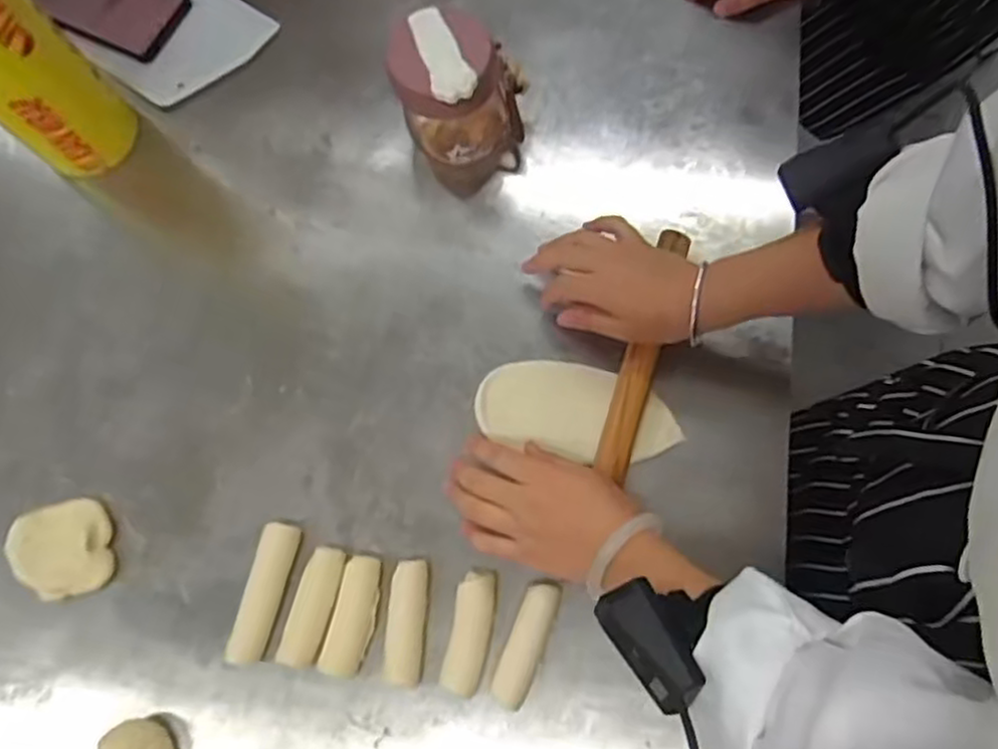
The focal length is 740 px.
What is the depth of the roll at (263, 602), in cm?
54.5
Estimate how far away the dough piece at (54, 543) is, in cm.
55.4
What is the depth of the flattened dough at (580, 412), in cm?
58.1
